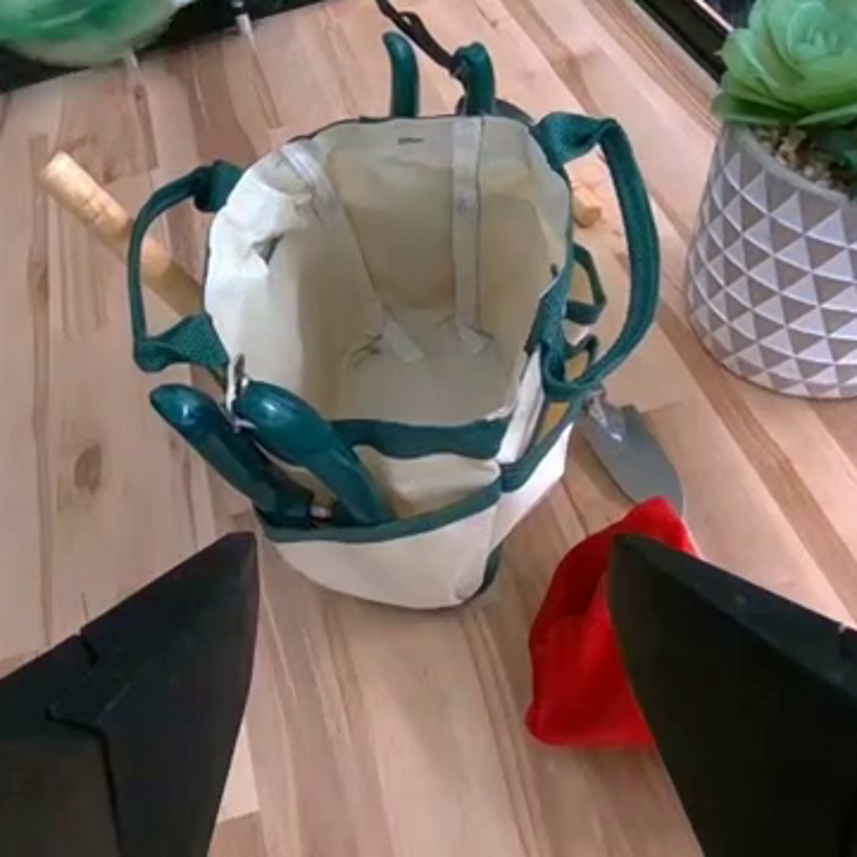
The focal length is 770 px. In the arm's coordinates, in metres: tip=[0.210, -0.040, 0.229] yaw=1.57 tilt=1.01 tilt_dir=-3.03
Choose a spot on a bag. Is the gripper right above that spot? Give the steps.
Bag: pixel (398, 260)
Going straight down, the gripper lands at: (511, 838)
Error right in the picture ≈ -0.030 m
Error up in the picture ≈ 0.269 m
Picture right, in the arm's axes = (cos(yaw), sin(yaw)) = (cos(1.57), sin(1.57)) = (0.001, 1.000)
Picture up, in the arm's axes = (-sin(yaw), cos(yaw)) = (-1.000, 0.001)
Move = error right · picture right + error up · picture up = -0.030 · (0.001, 1.000) + 0.269 · (-1.000, 0.001) = (-0.269, -0.030) m
Goal = tip + move = (0.210, -0.040) + (-0.269, -0.030) = (-0.059, -0.070) m
Distance to move = √((-0.269)² + (-0.030)²) = 0.271 m
Lined up (within 0.02 m)? 0.271 ≥ 0.02, so no
